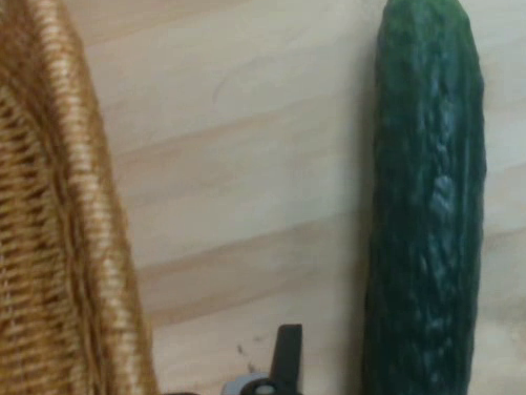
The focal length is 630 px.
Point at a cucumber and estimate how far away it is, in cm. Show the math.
Position in the image: (425, 240)
Opposite edges: (373, 208), (482, 213)
Size in the image = √((482 - 373)² + (213 - 208)²) = 109 px
True size ≈ 3.7 cm
Distance from the camera = focal length · true size / size in the image = 630 · 3.7 / 109 = 21.4 cm
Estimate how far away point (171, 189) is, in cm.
25.3
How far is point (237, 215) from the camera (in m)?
0.249
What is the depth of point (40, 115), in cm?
25.4
